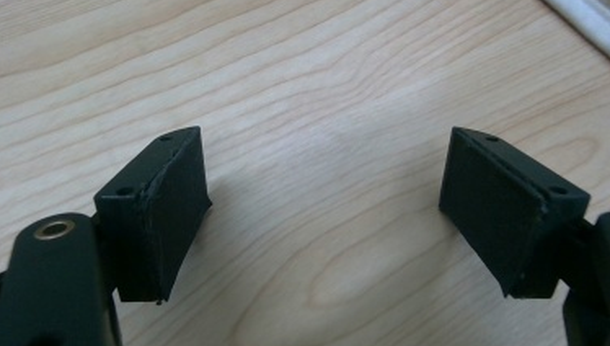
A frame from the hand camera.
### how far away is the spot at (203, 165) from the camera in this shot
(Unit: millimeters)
~93 millimeters

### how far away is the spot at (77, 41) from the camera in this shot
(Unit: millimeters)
~128 millimeters

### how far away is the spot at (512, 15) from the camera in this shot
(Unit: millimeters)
~139 millimeters

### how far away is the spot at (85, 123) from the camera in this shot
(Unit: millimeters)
~114 millimeters

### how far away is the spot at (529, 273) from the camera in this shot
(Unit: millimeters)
~67 millimeters

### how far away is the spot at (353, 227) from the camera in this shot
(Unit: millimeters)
~102 millimeters

